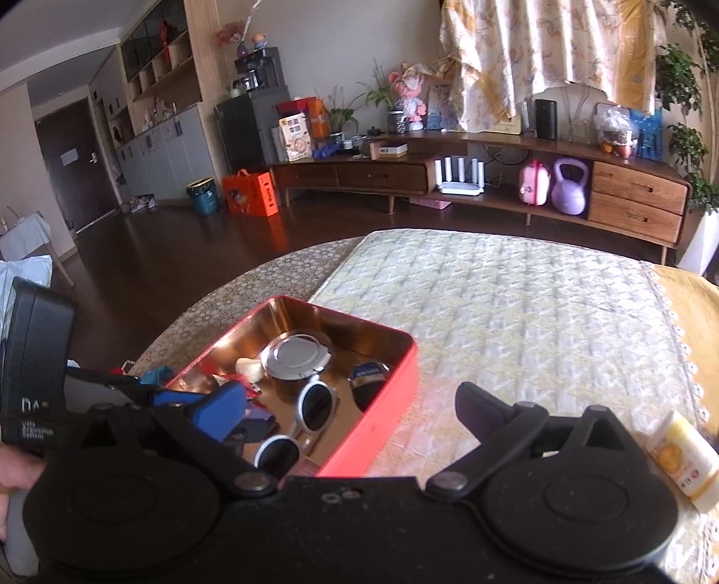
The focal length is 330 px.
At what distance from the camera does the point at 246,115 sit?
2.01 m

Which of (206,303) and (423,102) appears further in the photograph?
(423,102)

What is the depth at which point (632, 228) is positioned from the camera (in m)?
1.11

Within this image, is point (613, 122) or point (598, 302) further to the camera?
point (613, 122)

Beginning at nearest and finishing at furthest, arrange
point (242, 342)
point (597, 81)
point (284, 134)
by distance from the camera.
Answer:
point (242, 342)
point (597, 81)
point (284, 134)

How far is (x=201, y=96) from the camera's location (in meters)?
2.23

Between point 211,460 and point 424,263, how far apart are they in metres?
0.47

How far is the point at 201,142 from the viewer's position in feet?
7.99

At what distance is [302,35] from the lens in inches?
68.47

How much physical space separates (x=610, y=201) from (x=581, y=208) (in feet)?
0.52

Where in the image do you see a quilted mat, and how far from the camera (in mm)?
[517, 306], 394 mm

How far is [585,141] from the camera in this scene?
1.29m

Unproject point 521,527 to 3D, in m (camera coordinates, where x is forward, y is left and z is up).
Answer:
(0.040, -0.027, -0.036)

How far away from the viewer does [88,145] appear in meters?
3.32

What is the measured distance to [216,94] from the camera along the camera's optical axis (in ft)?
7.39

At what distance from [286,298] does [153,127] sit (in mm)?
3634

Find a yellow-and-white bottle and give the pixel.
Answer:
[683, 458]

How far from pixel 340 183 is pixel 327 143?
390 mm

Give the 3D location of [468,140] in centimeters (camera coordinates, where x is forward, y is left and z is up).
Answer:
(144.6, -57.2, 82.4)
